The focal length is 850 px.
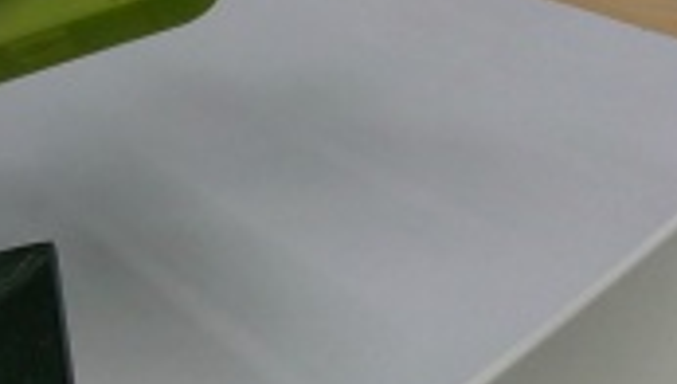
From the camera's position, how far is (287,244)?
13.74 inches

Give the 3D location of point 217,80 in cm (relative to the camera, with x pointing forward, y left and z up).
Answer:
(47.7, 6.6, 6.1)

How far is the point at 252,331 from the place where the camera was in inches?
12.19

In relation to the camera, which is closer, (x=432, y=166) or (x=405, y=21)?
(x=432, y=166)

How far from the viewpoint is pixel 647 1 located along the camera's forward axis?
551 mm

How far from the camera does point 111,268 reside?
1.148 feet

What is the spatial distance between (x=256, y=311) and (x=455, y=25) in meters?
0.255

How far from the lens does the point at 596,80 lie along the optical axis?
1.414ft

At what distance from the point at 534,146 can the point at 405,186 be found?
65 mm

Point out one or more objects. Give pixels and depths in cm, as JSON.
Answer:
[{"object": "case", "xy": [17, 13], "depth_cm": 29.2}]

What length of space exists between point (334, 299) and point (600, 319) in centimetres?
15.3

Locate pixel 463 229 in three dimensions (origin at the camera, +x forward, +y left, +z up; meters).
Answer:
(0.343, -0.051, -0.015)

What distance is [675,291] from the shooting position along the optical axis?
0.200 metres

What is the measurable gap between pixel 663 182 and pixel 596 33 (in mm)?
149

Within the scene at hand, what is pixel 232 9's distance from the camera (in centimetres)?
55.8

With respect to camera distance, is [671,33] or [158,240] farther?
[671,33]

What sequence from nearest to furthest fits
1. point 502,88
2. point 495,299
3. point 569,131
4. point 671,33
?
point 495,299
point 569,131
point 502,88
point 671,33

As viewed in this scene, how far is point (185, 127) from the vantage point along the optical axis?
0.440 metres
